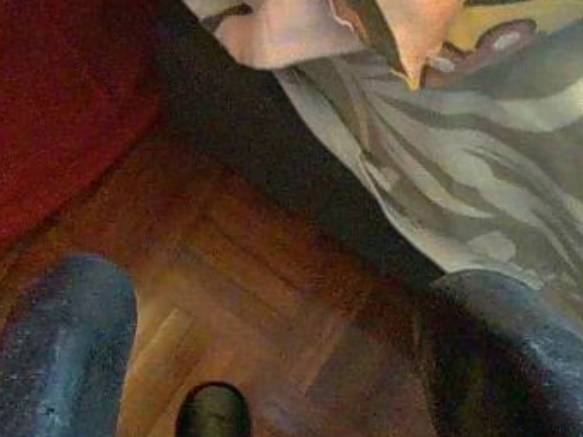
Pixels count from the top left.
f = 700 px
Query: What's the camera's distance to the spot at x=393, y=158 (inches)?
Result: 15.8 in
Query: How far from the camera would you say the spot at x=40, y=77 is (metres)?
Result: 0.460 m
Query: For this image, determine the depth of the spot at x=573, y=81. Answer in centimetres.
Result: 29.4 cm
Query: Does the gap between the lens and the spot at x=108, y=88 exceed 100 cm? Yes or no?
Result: no
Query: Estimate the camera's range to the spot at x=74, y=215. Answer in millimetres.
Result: 647 mm
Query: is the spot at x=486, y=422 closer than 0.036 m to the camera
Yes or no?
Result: no
